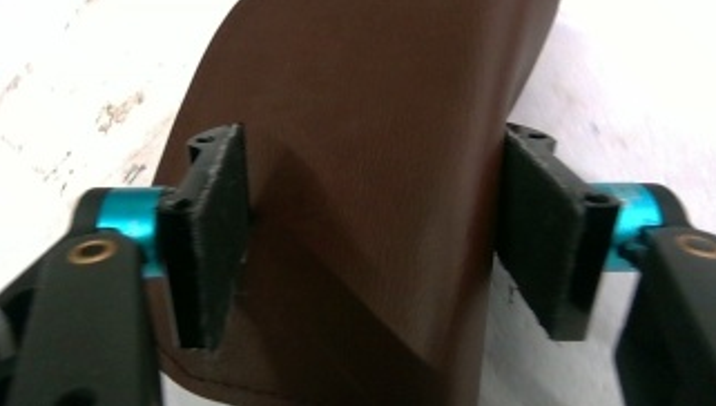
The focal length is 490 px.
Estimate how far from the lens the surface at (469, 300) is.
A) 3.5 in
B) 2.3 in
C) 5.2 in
A

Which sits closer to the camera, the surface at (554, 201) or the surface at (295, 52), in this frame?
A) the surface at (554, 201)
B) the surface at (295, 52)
A

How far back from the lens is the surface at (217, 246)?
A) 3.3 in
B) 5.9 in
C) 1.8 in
A

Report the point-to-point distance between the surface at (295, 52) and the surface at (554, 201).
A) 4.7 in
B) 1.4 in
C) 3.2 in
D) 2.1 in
C

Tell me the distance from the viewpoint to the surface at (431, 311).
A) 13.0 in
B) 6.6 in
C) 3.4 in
C

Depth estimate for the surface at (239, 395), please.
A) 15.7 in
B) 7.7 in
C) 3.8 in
C

